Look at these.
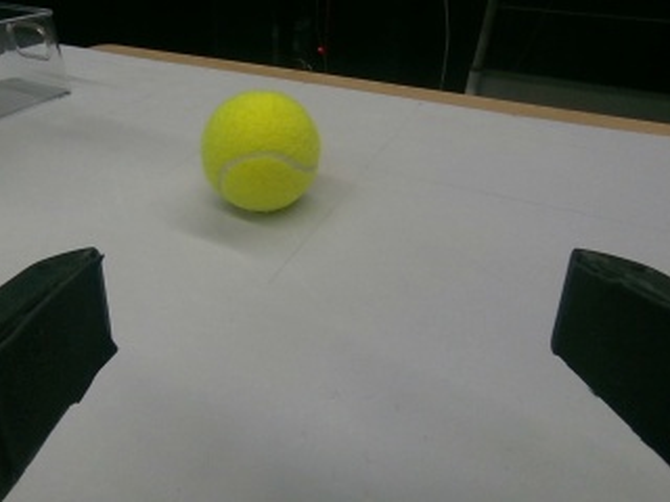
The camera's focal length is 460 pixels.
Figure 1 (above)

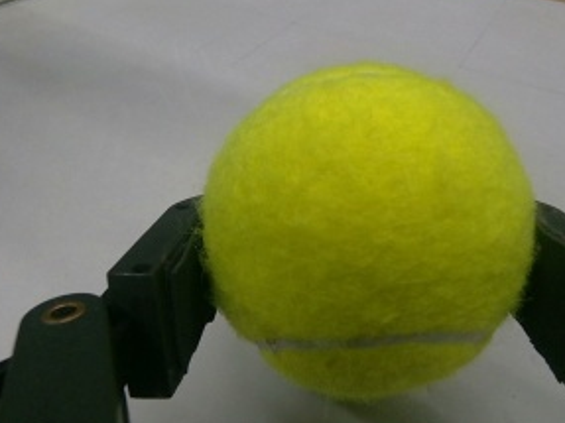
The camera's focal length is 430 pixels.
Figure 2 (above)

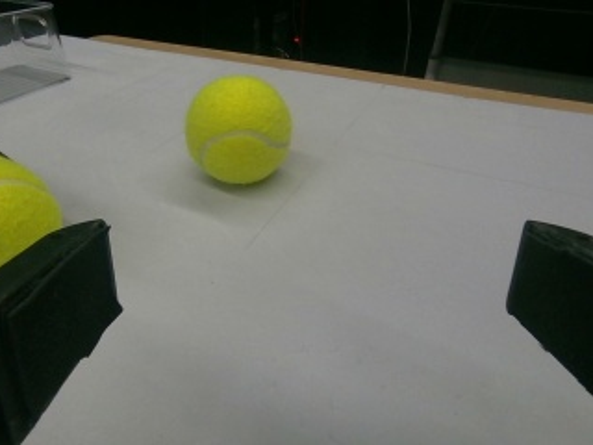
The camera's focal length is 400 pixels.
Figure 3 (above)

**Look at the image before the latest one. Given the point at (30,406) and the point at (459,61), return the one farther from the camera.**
The point at (459,61).

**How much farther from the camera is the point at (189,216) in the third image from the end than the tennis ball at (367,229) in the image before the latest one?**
20.5 cm.

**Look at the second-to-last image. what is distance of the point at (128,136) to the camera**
About 21.4 cm.

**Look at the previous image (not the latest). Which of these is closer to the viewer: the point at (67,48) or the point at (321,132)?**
The point at (321,132).

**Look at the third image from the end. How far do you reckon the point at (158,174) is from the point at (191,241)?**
About 8.5 cm.

